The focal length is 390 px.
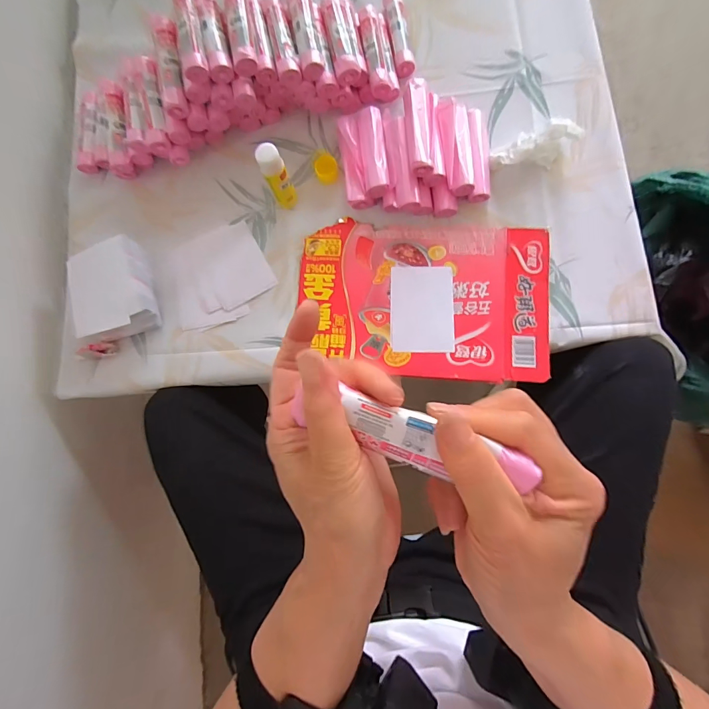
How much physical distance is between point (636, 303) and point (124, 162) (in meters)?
0.690

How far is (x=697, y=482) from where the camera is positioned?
88.6cm

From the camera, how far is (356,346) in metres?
0.510

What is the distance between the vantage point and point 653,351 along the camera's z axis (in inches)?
18.21

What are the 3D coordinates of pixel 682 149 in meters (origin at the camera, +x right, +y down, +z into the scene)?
(0.765, -0.482, 0.924)

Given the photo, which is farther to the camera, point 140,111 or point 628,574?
point 140,111

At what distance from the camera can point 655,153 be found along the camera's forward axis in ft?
3.049

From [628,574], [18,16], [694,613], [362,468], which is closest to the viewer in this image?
[362,468]

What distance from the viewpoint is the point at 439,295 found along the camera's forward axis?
1.675 ft

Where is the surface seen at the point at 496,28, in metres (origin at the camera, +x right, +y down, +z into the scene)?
(0.199, -0.458, 0.536)

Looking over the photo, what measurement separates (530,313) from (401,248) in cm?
18.4

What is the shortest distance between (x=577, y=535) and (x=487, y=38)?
63.7 centimetres

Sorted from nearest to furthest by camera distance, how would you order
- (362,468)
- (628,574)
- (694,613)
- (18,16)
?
(362,468), (628,574), (18,16), (694,613)

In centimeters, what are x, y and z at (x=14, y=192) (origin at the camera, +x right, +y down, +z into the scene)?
(-42.5, -20.3, 46.2)

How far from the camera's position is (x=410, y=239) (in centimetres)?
51.9

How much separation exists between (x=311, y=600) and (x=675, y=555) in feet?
3.425

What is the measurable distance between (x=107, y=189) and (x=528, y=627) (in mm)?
677

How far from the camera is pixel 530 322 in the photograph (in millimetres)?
499

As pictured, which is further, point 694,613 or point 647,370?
point 694,613

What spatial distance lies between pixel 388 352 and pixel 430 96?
1.066ft

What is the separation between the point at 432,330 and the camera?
50.9 centimetres

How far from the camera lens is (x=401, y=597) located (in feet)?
1.199

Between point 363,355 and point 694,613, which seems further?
point 694,613
